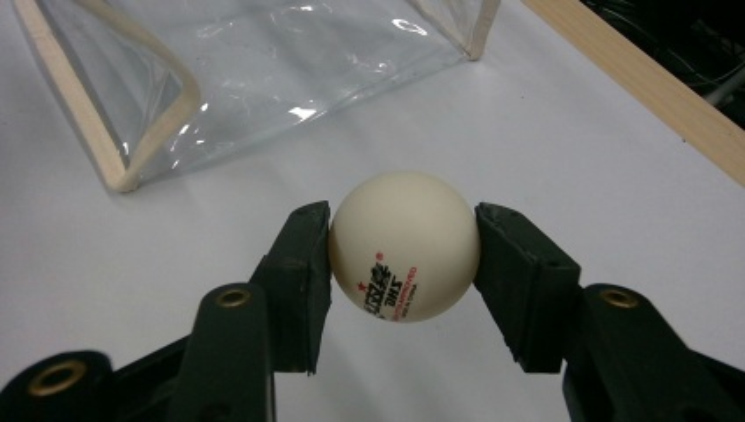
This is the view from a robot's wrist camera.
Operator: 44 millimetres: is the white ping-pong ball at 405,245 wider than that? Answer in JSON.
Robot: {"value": false}
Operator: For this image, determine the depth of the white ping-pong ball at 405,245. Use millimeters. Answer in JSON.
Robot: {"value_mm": 73}
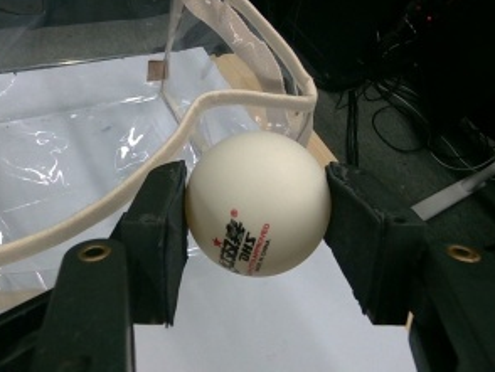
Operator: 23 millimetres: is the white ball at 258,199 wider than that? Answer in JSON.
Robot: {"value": true}
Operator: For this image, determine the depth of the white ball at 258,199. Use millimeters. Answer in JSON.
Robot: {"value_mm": 73}
